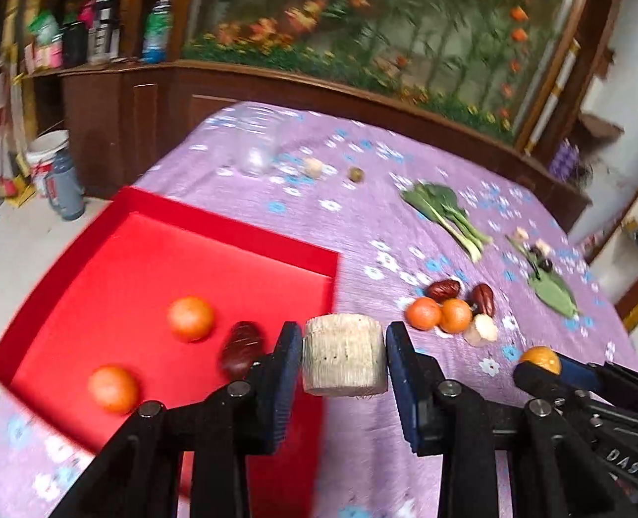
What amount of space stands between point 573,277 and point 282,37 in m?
1.356

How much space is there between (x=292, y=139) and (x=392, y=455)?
1.709ft

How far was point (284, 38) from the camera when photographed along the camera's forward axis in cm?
106.8

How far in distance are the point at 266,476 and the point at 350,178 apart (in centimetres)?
42.7

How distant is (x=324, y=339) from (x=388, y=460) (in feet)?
0.458

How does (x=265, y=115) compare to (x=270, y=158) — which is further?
(x=265, y=115)

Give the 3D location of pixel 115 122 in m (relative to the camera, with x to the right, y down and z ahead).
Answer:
(-0.975, -0.625, 1.093)

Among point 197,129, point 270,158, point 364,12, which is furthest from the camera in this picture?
point 364,12

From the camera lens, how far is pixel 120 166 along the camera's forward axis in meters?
1.246

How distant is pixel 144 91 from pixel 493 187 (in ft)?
4.760

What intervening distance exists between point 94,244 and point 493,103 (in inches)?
65.86

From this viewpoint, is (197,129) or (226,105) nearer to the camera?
(197,129)

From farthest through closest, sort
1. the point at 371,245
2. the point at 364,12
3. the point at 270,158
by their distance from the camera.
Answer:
the point at 364,12 > the point at 270,158 > the point at 371,245

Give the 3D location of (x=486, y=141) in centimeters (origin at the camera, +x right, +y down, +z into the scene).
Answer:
(82.3, -58.4, 126.2)

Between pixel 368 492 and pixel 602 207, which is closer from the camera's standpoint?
pixel 368 492

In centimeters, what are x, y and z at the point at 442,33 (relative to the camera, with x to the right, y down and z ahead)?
(54.7, -104.0, 103.2)

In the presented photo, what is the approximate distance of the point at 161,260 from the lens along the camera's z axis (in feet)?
0.845

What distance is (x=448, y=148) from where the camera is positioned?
1318mm

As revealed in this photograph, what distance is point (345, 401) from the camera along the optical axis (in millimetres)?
215

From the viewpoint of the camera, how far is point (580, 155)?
4.012 ft

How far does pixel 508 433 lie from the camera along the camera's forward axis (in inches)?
2.35

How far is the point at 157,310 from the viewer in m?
0.222

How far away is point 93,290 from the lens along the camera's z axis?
209 millimetres
